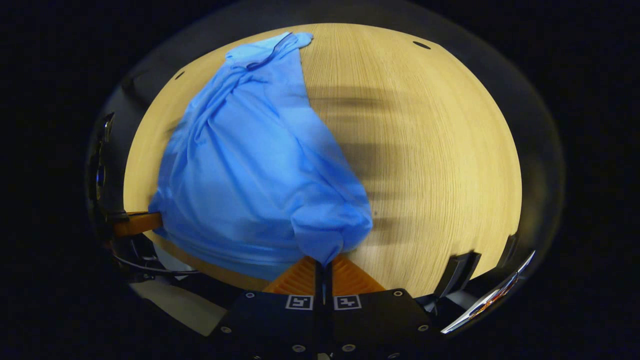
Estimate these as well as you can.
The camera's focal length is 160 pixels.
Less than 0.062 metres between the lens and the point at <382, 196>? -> No.
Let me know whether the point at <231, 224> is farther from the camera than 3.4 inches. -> Yes.
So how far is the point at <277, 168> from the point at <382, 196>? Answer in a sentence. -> distance from the point at <277, 168> to the point at <382, 196> is roughly 107 millimetres
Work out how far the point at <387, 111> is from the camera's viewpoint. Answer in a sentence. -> The depth of the point at <387, 111> is 159 millimetres.
